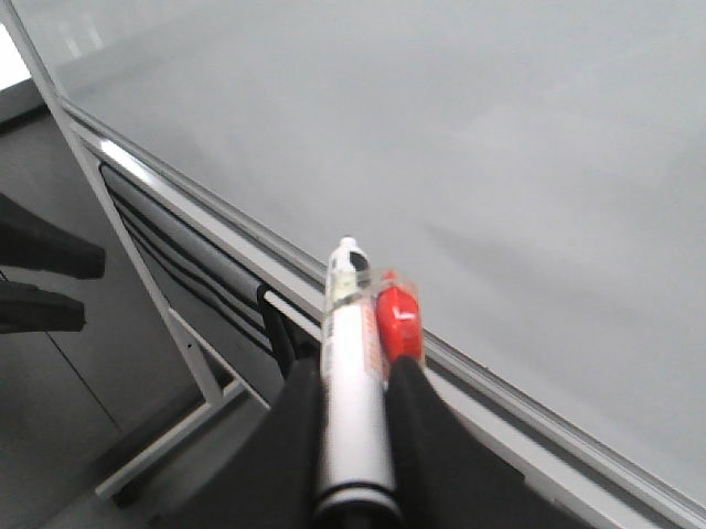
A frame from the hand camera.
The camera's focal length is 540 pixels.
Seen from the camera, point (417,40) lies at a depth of 22 centimeters.
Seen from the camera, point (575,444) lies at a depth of 27 centimeters.
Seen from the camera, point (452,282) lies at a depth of 29 centimeters.
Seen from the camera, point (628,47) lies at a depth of 16 centimeters.
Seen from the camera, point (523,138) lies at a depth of 20 centimeters.
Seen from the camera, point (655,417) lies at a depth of 23 centimeters.
